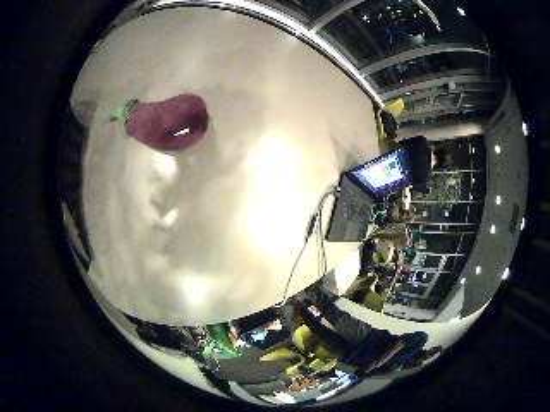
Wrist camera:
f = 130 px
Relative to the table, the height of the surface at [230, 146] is 0.0cm.
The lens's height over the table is 26.6cm.
